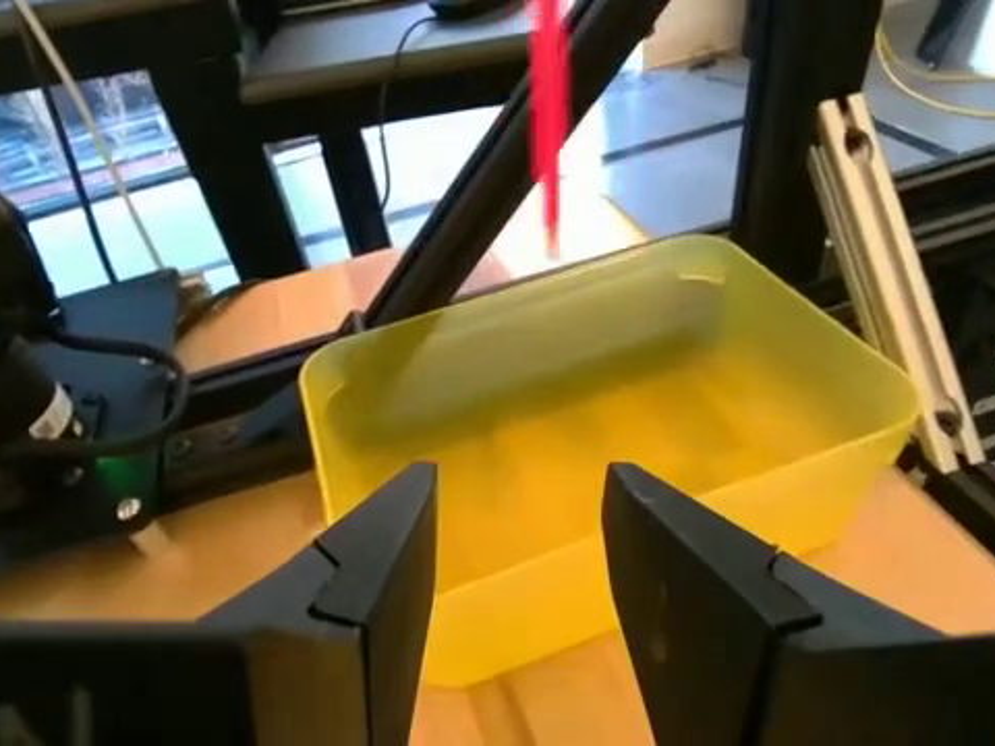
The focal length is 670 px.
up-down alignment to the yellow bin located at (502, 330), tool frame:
Down by 2.3 cm.
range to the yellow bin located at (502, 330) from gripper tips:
18.2 cm.
